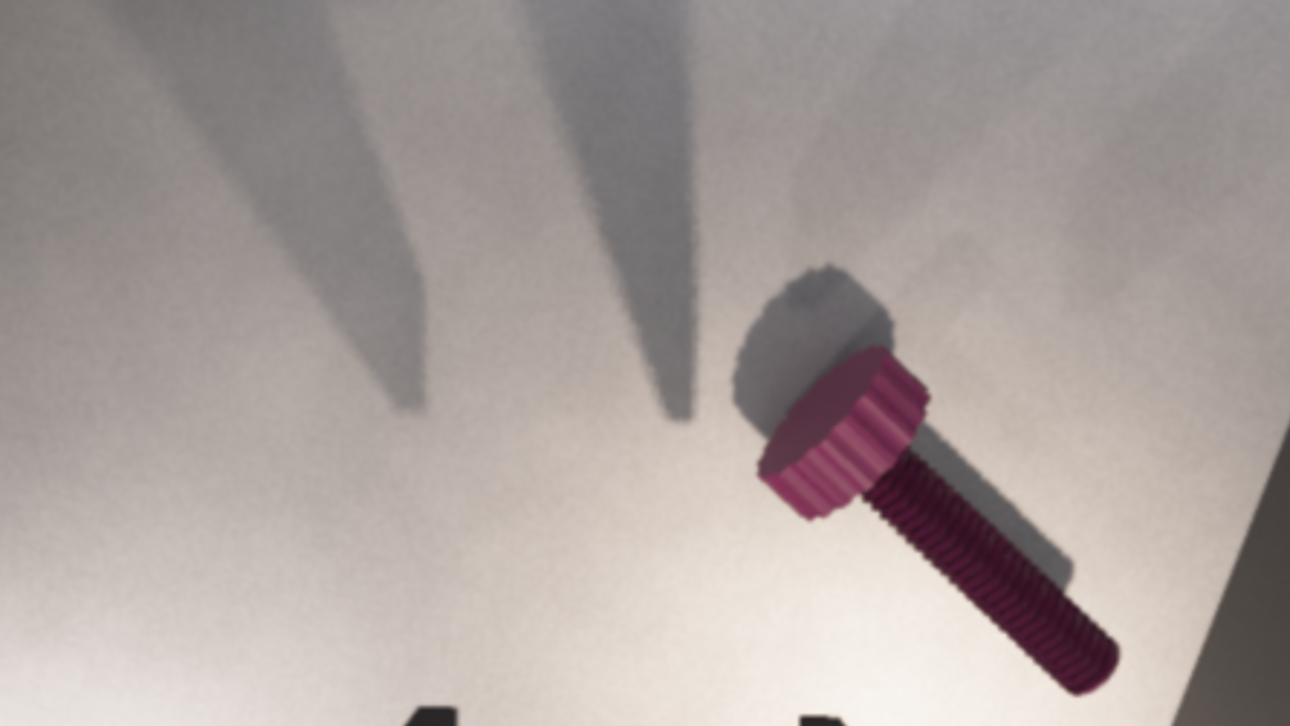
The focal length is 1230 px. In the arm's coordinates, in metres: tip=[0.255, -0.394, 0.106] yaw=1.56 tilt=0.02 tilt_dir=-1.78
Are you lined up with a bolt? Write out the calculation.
Bolt: at (860, 443)
Spot straight below the gripper: (637, 580)
Gap right in the image ~ 0.022 m
Gap up in the image ~ 0.021 m
Image right, in the arm's axes = (cos(yaw), sin(yaw)) = (cos(1.56), sin(1.56)) = (0.011, 1.000)
Image up, in the arm's axes = (-sin(yaw), cos(yaw)) = (-1.000, 0.011)
Move = gap right * image right + gap up * image up = 0.022 * (0.011, 1.000) + 0.021 * (-1.000, 0.011) = (-0.021, 0.022) m
Goal = tip + move = (0.255, -0.394) + (-0.021, 0.022) = (0.234, -0.372) m
Distance to move = sqrt((-0.021)**2 + 0.022**2) = 0.030 m
Lined up (within 0.02 m)? 0.030 >= 0.02, so no
